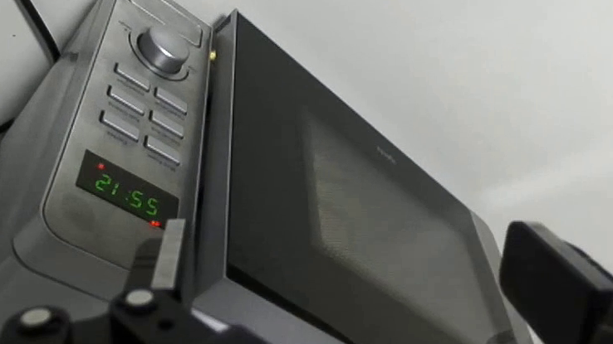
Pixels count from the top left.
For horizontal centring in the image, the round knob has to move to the right.
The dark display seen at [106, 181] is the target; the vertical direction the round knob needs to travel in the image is down.
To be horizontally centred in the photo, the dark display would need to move right.
